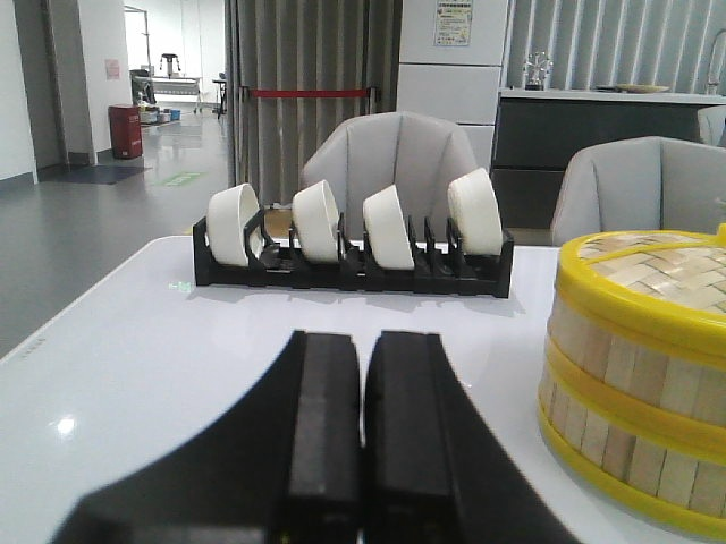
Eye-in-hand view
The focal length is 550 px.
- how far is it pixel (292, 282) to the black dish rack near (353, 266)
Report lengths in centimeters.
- 8.2 centimeters
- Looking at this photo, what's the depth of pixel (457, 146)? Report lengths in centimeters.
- 147.7 centimeters
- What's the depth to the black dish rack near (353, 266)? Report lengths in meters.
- 0.722 meters
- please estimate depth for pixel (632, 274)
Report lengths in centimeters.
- 37.7 centimeters
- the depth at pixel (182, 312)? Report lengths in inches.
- 25.2 inches
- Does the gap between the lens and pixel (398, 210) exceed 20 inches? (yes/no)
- yes
